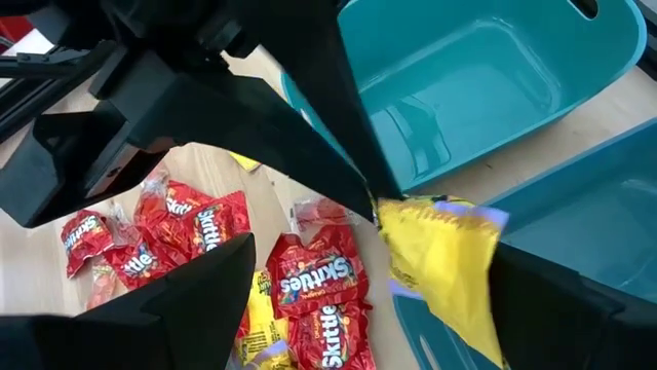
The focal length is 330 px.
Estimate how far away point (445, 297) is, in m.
0.09
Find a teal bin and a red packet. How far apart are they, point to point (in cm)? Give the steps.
Teal bin: pixel (475, 70), depth ≈ 28.4 cm
Red packet: pixel (318, 268), depth ≈ 25.9 cm
Offset across the image ≈ 21.1 cm
Depth offset = 28.4 - 25.9 = 2.5 cm
Straight-line distance = √(offset across the image² + depth offset²) = √(21.1² + 2.5²) = 21.2 cm
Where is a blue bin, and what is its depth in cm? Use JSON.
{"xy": [582, 221], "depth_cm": 22.7}
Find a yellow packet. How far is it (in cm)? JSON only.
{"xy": [441, 235], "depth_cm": 9.4}
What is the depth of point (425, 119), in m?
0.29
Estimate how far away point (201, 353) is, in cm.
7.2
